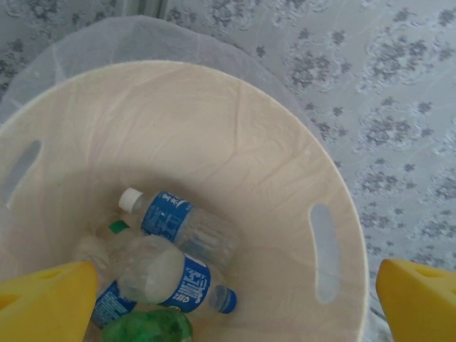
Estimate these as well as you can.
If the white cap at pixel (127, 201) gets towed away from the middle of the image, which side goes last, right or left?
=> right
After a horizontal flip of this photo, the white cap at pixel (127, 201) would be on which side of the gripper: right or left?
=> right
